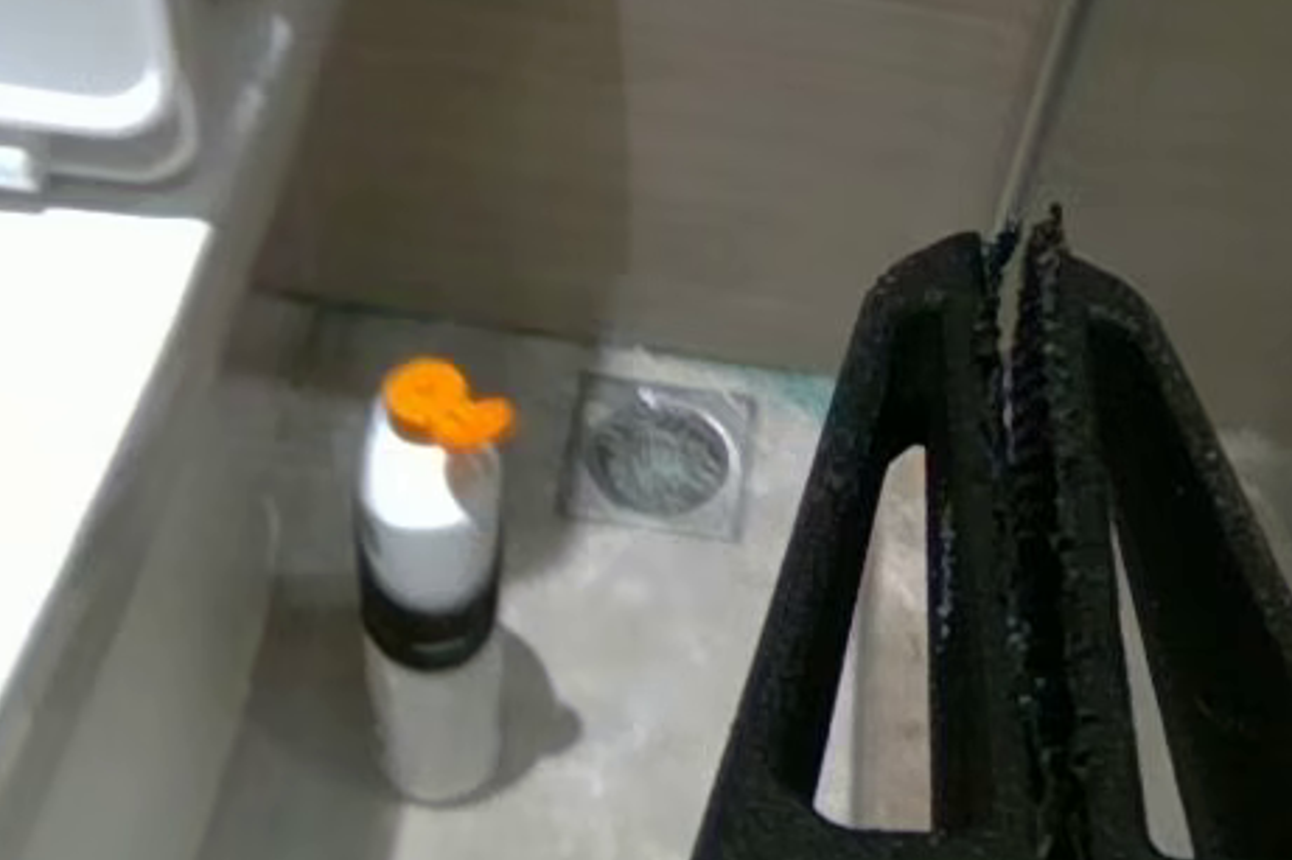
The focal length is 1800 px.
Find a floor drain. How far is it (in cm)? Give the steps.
Location: (657, 432)
Endpoints: (572, 443), (738, 468)
Apparent span = √((738 − 572)² + (468 − 443)²) = 168 px
True span ≈ 9.3 cm
Depth = focal length × true span / apparent span = 1800 × 9.3 / 168 = 99.6 cm
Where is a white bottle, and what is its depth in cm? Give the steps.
Location: (433, 438)
Endpoints: (359, 578), (497, 583)
Apparent span = √((497 − 359)² + (583 − 578)²) = 138 px
True span ≈ 5.4 cm
Depth = focal length × true span / apparent span = 1800 × 5.4 / 138 = 70.4 cm
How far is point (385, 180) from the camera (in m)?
0.931
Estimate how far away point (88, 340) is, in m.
0.482
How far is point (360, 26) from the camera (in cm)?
85.1
